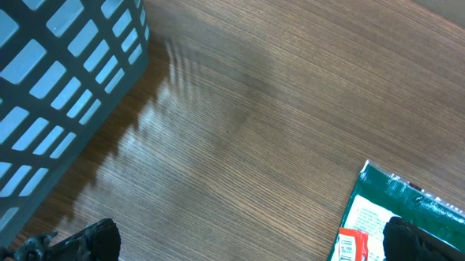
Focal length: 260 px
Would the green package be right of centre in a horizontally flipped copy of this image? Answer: No
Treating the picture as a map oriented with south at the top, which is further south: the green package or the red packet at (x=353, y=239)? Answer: The green package
